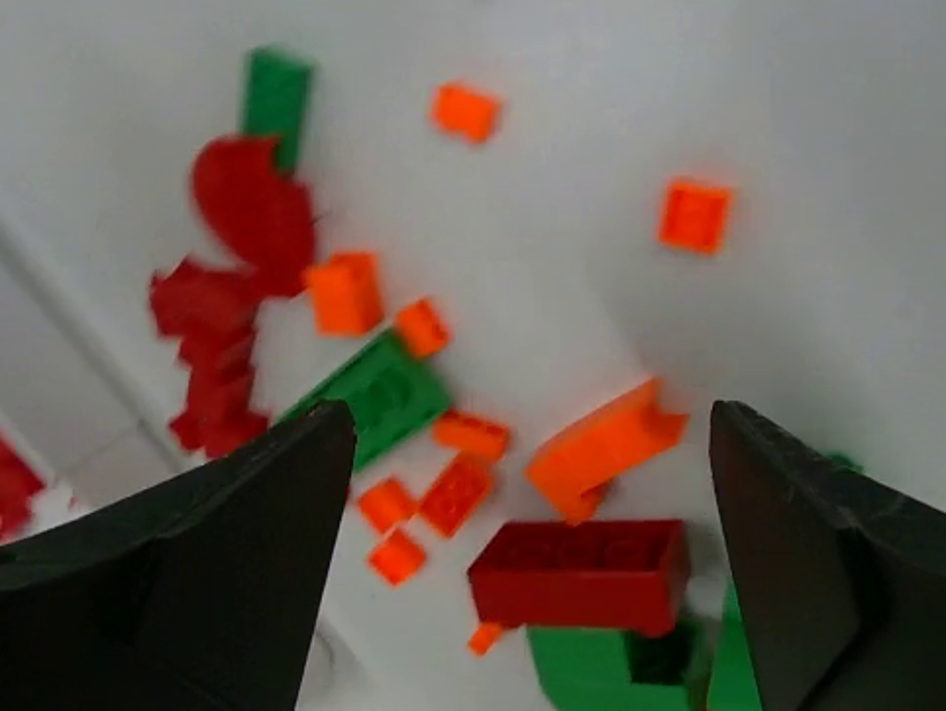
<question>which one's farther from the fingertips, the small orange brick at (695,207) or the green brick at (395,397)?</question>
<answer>The green brick</answer>
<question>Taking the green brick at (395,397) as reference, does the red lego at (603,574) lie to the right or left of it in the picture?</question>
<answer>Right</answer>
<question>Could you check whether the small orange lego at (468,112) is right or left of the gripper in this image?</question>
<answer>Left</answer>
